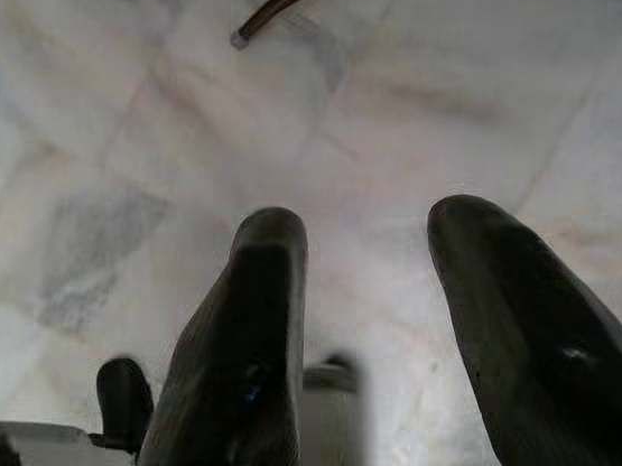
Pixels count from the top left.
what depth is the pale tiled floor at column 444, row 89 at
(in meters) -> approximately 0.666 meters
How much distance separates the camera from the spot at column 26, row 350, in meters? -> approximately 0.663 meters
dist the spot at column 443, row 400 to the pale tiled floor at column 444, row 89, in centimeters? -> approximately 45.0 centimeters
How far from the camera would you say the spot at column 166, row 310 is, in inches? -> approximately 26.0 inches
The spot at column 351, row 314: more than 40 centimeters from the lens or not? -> yes
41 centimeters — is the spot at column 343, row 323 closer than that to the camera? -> no
